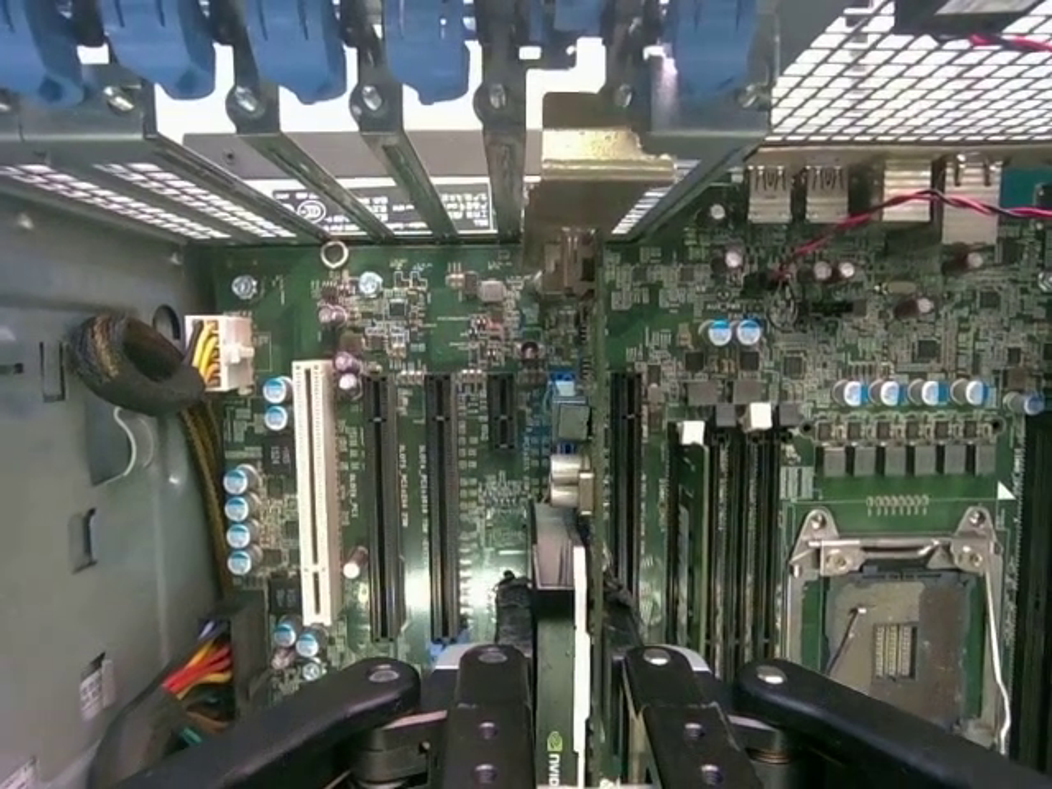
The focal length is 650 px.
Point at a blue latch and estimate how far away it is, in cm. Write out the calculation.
Pixel: (295, 43)
Edge pixels: (253, 51), (344, 51)
Apparent size = 344 - 253 = 91 px
Physical size ~ 1.3 cm
Distance from the camera = focal length * physical size / apparent size = 650 * 1.3 / 91 = 9.3 cm
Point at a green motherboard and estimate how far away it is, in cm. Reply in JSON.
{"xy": [788, 347], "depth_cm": 21.7}
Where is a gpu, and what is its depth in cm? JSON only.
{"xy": [561, 640], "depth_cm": 13.6}
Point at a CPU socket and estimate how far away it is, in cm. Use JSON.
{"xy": [890, 609], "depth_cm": 22.3}
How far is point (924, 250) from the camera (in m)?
0.21
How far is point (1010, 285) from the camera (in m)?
0.22
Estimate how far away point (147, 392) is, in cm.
15.7
